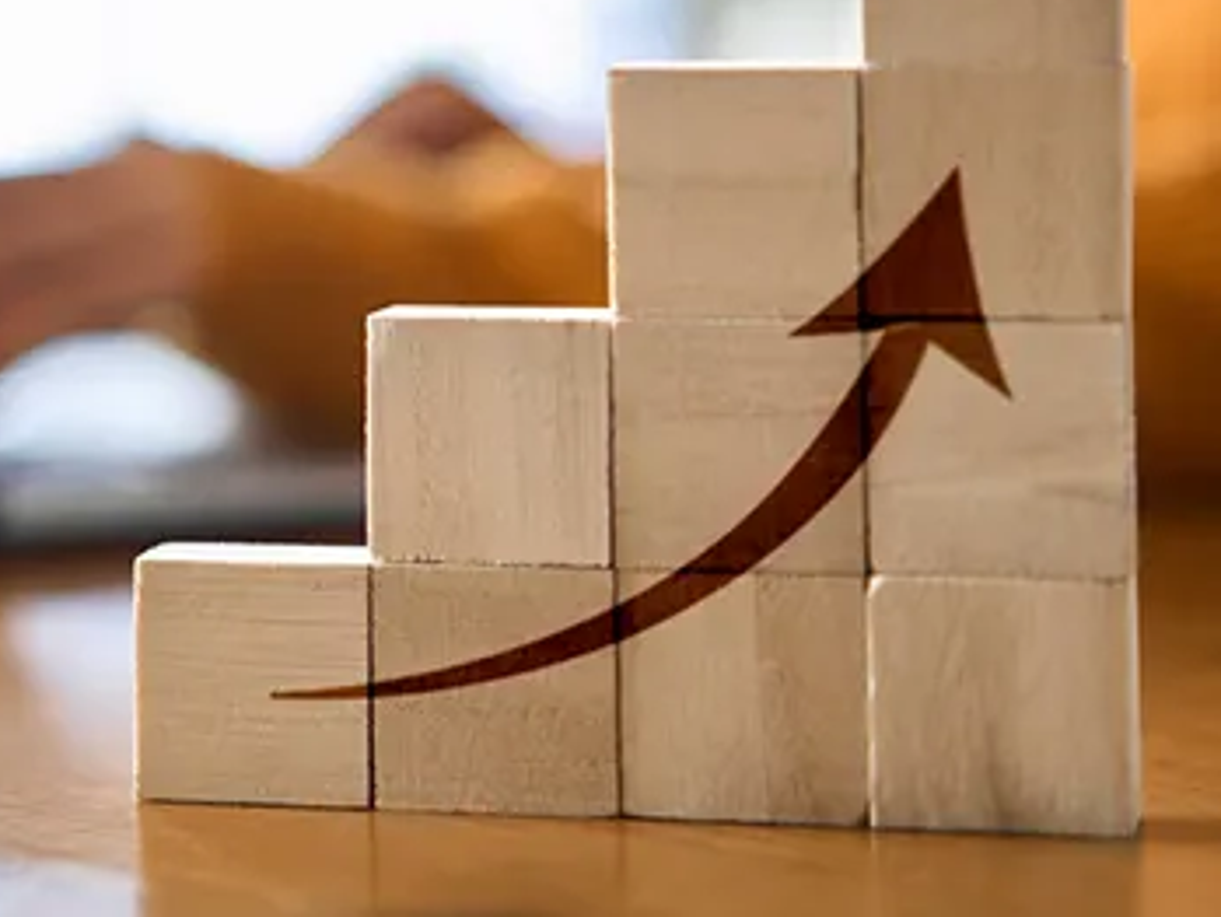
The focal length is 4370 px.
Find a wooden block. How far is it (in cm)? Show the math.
Location: (239, 673)
Edge pixels: (243, 544), (257, 803)
Span in the image = sqrt((257 - 243)^2 + (803 - 544)^2) = 259 px
Actual span ≈ 3.0 cm
Depth = focal length * actual span / span in the image = 4370 * 3.0 / 259 = 50.6 cm
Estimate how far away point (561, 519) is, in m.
0.496
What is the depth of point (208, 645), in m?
0.509
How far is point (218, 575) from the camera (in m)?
0.511
